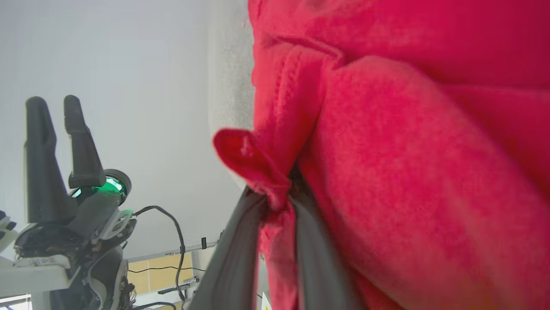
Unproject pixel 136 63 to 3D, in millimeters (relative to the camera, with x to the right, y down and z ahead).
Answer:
(-357, -231, 537)

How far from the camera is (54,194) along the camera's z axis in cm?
14.1

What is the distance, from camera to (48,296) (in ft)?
0.50

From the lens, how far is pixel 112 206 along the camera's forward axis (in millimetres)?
196

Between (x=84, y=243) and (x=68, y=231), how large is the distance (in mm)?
14

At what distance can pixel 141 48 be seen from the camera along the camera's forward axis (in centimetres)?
52.5

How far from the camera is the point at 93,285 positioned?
0.17 m

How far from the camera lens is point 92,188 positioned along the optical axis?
0.21 meters

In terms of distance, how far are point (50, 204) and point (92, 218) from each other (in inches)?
1.42

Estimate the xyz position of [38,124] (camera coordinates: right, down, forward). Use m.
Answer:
(-0.161, -0.019, 0.135)

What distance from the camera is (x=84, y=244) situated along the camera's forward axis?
154 millimetres

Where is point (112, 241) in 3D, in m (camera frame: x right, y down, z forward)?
(-0.141, 0.078, 0.178)

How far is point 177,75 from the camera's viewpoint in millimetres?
573

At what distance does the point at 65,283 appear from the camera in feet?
0.45
